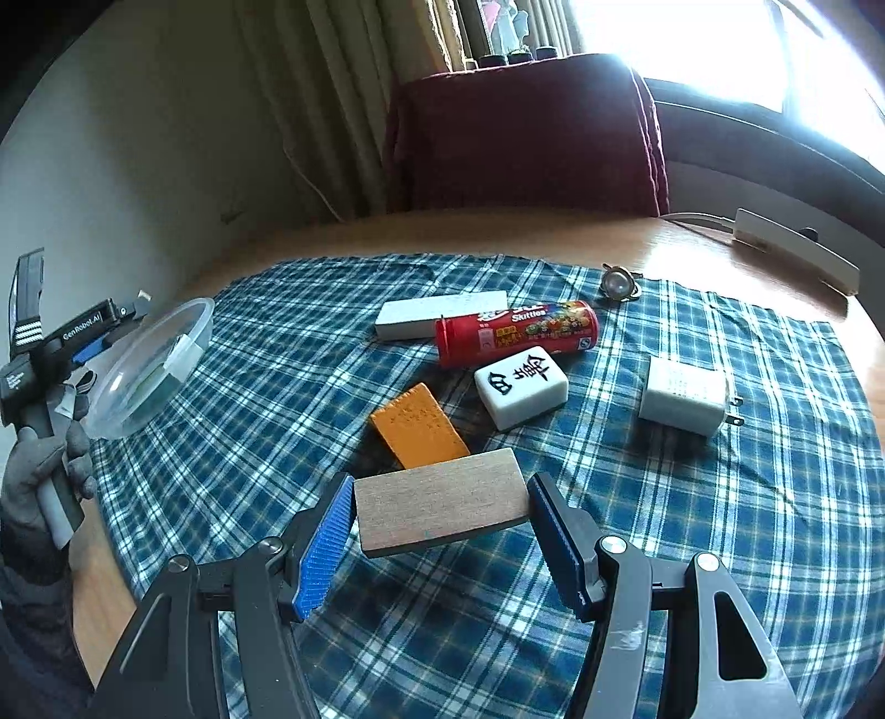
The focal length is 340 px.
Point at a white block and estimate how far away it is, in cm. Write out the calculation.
Pixel: (524, 385)
Endpoints: (484, 403), (560, 369)
Size in pixels = √((560 − 484)² + (403 − 369)²) = 83 px
Physical size ≈ 4.1 cm
Depth = focal length × physical size ÷ size in pixels = 340 × 4.1 ÷ 83 = 16.8 cm
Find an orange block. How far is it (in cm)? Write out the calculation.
Pixel: (413, 425)
Endpoints: (393, 452), (446, 417)
Size in pixels = √((446 − 393)² + (452 − 417)²) = 64 px
Physical size ≈ 2.9 cm
Depth = focal length × physical size ÷ size in pixels = 340 × 2.9 ÷ 64 = 15.4 cm
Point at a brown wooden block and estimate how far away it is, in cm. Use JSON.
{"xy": [443, 503], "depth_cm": 11.0}
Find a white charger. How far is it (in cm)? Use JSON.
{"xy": [690, 397], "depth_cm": 12.6}
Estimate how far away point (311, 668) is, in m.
0.096
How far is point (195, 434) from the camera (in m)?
0.213
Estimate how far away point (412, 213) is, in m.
0.479
